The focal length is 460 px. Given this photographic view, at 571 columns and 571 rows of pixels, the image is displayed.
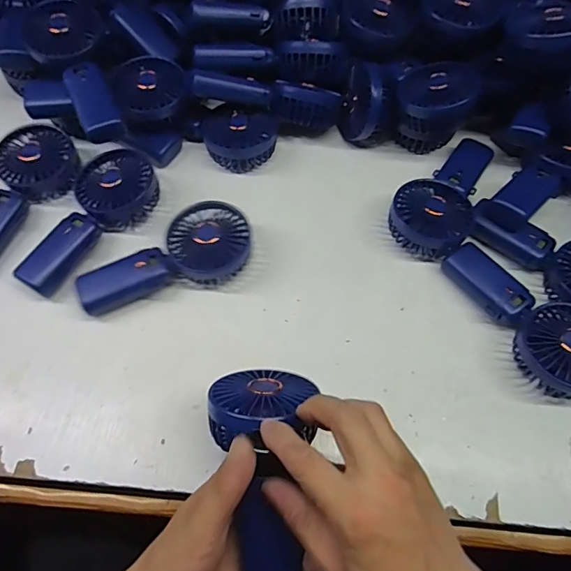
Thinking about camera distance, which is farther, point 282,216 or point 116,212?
point 282,216

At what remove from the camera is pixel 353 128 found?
567 millimetres

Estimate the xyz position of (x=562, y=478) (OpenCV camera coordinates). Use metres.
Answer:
(0.246, 0.172, 0.410)

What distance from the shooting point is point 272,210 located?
551mm

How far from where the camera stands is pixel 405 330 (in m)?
0.47

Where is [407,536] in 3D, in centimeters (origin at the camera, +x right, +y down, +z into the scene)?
(6.4, 13.2, 24.3)

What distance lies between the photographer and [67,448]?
1.354ft

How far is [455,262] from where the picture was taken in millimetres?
487

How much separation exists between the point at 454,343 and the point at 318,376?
0.14m

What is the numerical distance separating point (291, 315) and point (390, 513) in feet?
0.84

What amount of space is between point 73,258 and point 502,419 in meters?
0.46

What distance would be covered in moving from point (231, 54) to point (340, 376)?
383mm

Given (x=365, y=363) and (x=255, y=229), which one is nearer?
(x=365, y=363)

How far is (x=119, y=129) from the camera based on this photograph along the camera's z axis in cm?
50.3

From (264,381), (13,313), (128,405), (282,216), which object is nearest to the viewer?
(264,381)

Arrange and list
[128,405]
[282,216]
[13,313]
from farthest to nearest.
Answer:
[282,216] > [13,313] > [128,405]

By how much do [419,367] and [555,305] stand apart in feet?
0.48

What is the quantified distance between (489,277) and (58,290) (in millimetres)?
449

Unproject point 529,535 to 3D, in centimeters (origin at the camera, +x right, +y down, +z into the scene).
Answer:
(21.2, 21.8, 40.2)

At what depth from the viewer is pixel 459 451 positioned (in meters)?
0.42

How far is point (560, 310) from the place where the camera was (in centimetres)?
44.7

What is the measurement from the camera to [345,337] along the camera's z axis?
1.532 feet

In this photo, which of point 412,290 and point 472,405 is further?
point 412,290
